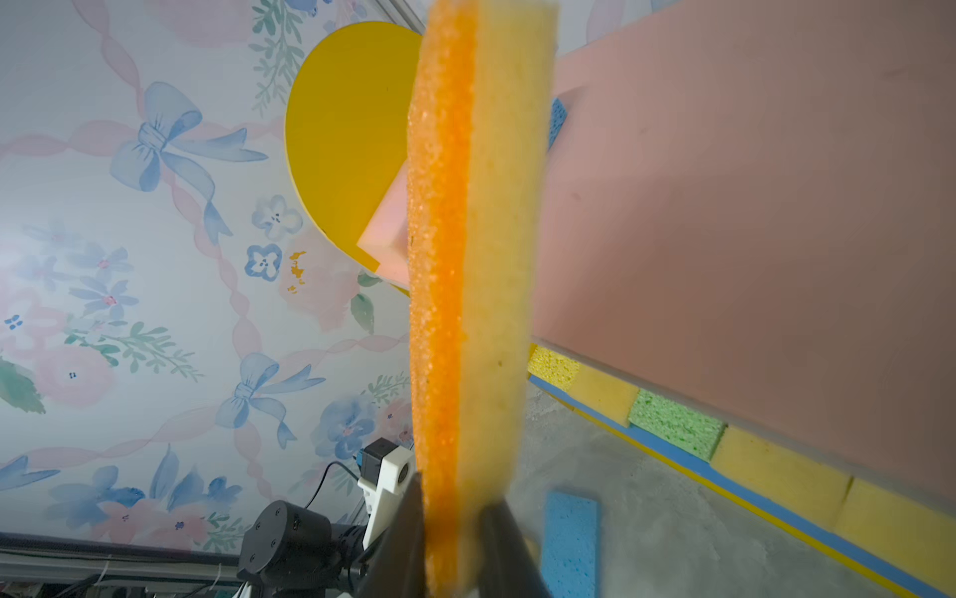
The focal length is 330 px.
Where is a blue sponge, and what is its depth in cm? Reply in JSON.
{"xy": [569, 551], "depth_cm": 44.3}
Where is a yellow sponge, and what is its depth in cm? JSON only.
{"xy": [784, 476], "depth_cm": 24.4}
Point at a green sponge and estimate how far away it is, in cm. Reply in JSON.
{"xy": [692, 430], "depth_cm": 29.6}
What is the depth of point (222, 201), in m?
0.525
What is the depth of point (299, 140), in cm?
26.3
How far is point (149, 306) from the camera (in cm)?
50.8
